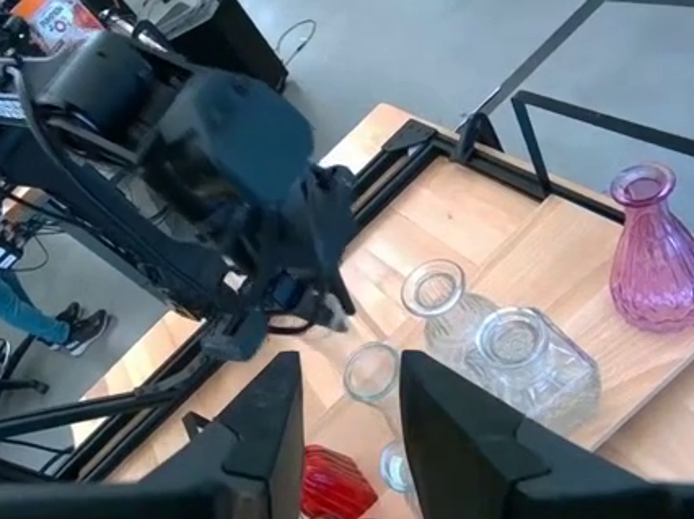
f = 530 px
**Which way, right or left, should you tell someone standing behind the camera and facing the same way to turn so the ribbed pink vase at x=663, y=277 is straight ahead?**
Right

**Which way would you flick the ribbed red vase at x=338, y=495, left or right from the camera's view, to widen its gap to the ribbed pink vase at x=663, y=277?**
Left

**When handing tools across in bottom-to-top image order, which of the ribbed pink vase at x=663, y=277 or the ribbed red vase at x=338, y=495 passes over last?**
The ribbed pink vase

